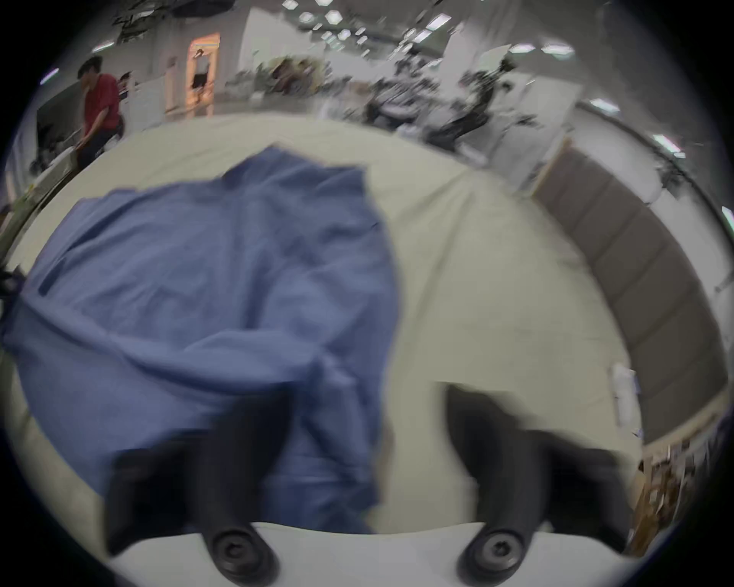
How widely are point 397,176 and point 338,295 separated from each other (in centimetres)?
30.8

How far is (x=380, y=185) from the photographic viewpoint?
319 mm

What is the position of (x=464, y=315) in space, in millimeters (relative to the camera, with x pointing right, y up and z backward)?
(97, -21, -202)

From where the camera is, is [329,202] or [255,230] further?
[329,202]

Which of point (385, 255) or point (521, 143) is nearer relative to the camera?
point (385, 255)

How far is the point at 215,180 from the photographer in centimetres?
22.2

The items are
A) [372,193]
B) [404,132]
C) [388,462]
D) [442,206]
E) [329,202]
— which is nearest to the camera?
[388,462]

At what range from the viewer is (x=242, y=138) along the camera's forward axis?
1.173 feet

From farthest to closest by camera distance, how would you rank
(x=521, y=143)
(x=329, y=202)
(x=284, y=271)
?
(x=521, y=143) > (x=329, y=202) > (x=284, y=271)

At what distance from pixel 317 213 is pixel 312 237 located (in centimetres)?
4.2

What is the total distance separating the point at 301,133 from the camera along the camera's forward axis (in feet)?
1.415

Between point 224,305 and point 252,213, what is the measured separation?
108mm

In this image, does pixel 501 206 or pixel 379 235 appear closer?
pixel 379 235

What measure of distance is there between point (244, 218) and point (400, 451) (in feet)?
0.800

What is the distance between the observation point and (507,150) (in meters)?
2.055

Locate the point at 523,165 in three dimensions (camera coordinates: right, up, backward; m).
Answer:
(1.815, 1.490, -1.790)

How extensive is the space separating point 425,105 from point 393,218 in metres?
4.194

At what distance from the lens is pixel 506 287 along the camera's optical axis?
25.4 centimetres

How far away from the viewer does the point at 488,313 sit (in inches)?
8.40

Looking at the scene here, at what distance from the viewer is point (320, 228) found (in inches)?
8.24

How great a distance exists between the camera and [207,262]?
15.6 centimetres

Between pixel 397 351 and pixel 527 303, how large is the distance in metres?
0.221

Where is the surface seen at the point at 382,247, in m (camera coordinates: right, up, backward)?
(0.016, 0.048, -0.219)
